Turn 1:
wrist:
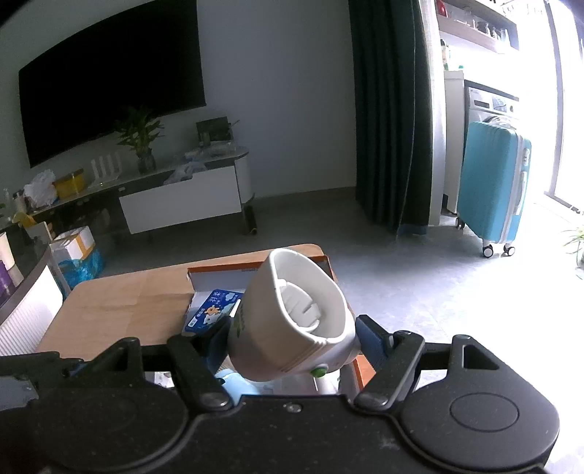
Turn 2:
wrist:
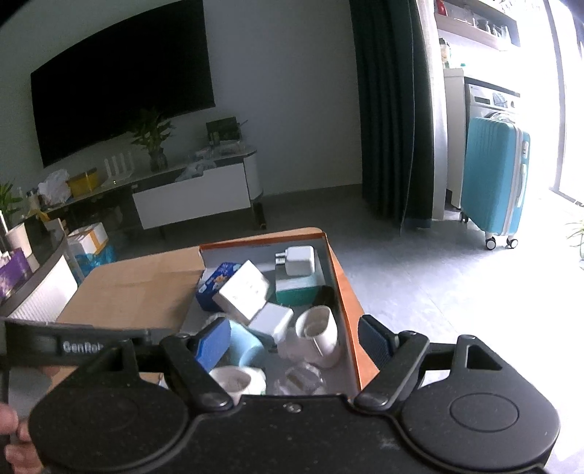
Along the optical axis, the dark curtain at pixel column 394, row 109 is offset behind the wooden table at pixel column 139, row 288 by 0.60 meters.
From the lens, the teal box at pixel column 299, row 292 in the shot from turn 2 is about 0.36 meters away.
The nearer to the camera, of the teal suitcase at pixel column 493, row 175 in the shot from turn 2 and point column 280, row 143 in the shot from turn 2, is the teal suitcase at pixel column 493, row 175 in the shot from turn 2.
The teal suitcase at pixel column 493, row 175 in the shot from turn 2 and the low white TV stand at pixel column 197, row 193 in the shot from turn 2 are 1.40 meters apart.
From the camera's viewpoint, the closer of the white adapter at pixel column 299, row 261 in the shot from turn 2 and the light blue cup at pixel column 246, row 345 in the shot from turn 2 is the light blue cup.
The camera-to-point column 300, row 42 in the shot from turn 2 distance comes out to 1.24 meters.
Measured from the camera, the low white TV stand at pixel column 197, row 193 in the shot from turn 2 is 1.25 meters away.
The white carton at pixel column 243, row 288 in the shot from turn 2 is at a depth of 0.35 meters.
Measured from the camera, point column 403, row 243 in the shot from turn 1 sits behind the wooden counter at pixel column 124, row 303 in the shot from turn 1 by 0.82 meters.
